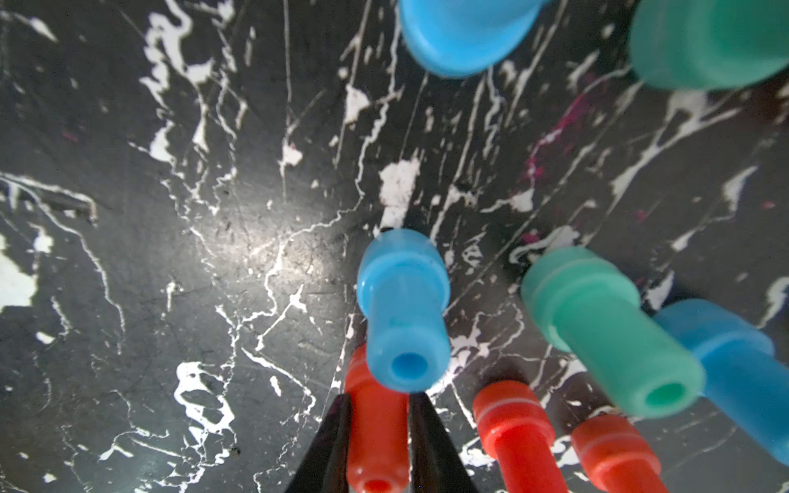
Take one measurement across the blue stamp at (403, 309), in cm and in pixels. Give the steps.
Real size: about 4.1 cm
Opposite edges: (403, 228), (404, 392)
Apparent size = sqrt((404 - 403)^2 + (392 - 228)^2) = 164 px
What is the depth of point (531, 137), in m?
0.073
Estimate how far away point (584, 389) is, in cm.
11.3
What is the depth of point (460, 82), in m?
0.068
